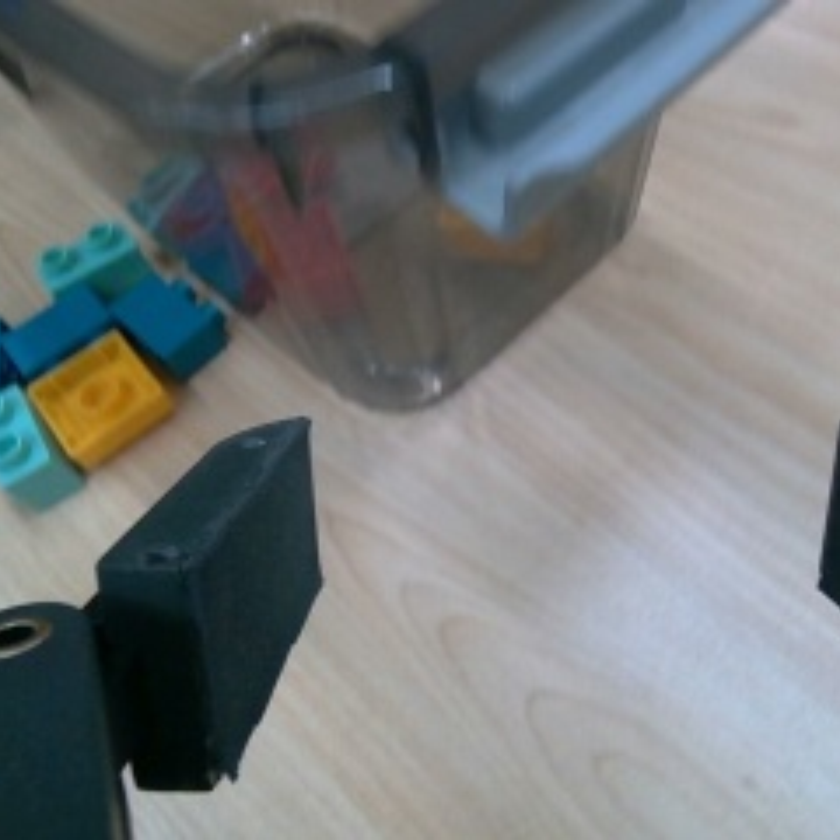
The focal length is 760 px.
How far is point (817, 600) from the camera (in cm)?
19.8
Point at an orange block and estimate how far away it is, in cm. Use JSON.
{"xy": [99, 397], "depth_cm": 23.4}
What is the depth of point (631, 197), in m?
0.242
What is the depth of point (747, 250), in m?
0.257
